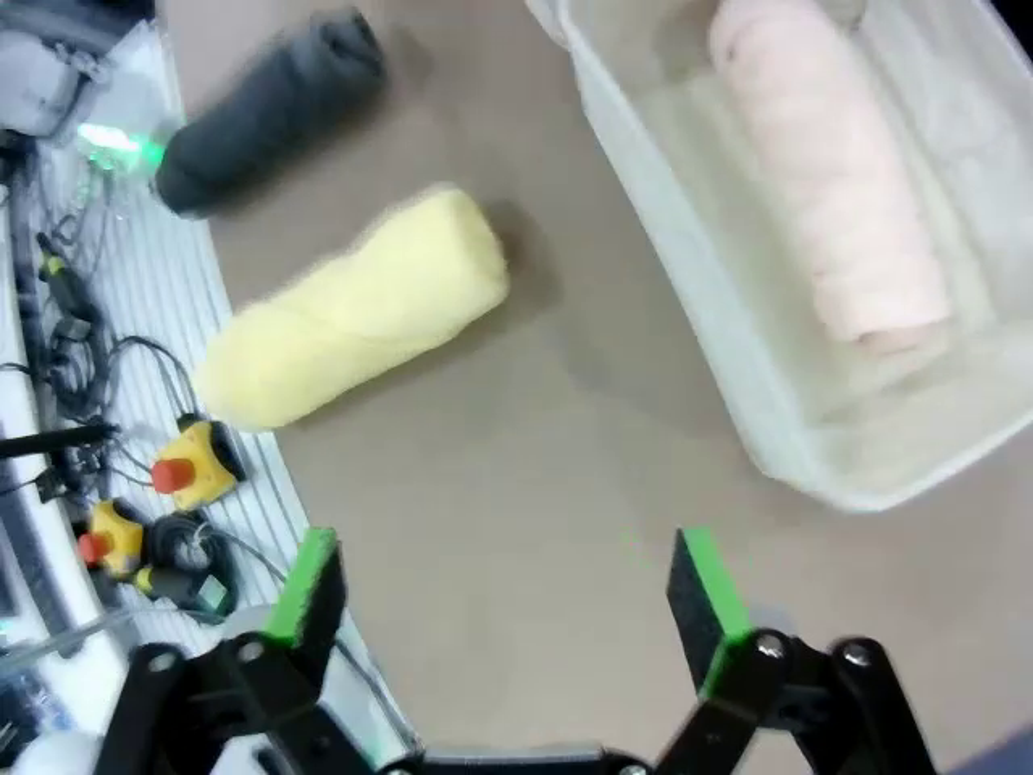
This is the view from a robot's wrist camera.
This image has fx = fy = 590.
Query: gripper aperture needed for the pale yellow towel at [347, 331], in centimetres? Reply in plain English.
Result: The pale yellow towel at [347, 331] is approximately 8.0cm in width.
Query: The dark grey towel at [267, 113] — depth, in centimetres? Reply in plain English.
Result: In this image, the depth of the dark grey towel at [267, 113] is roughly 34.2cm.
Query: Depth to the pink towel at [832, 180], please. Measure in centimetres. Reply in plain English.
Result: Relative to the camera, the pink towel at [832, 180] sits at a depth of 25.1cm.
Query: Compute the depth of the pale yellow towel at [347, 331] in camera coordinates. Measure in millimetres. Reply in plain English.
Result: From where the picture was taken, the pale yellow towel at [347, 331] is about 332mm away.
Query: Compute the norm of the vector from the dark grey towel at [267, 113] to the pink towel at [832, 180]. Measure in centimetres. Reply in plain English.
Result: The real-world distance between the dark grey towel at [267, 113] and the pink towel at [832, 180] is approximately 35.2cm.
